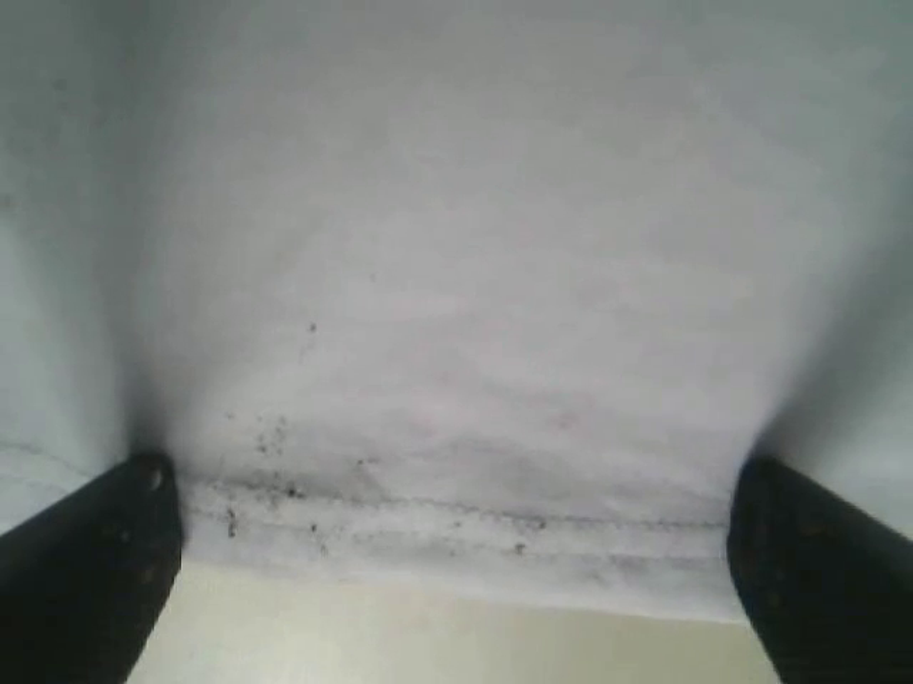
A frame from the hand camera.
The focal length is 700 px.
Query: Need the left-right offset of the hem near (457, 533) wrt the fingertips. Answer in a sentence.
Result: I'd say 0.1 centimeters right.
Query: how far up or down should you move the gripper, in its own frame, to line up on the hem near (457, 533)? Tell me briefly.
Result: Target offset 0.4 centimeters down.
